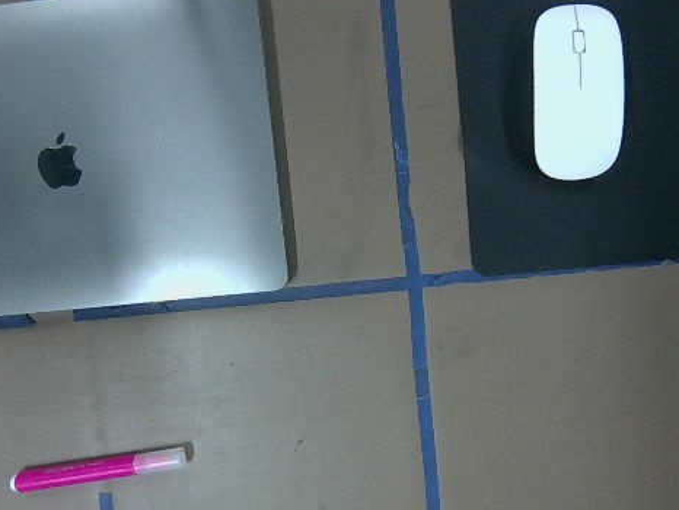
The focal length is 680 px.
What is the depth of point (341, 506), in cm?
50.9
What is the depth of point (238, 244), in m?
0.479
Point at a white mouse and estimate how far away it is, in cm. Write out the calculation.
Location: (579, 89)
Edge pixels: (579, 5), (579, 178)
Span in the image = 178 − 5 = 173 px
Actual span ≈ 11.1 cm
Distance = focal length × actual span ÷ span in the image = 680 × 11.1 ÷ 173 = 43.6 cm
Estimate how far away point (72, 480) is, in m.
0.508
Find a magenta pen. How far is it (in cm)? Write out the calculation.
Location: (88, 471)
Edge pixels: (11, 482), (185, 456)
Span in the image = √((185 − 11)² + (482 − 456)²) = 176 px
Actual span ≈ 13.6 cm
Distance = focal length × actual span ÷ span in the image = 680 × 13.6 ÷ 176 = 52.5 cm
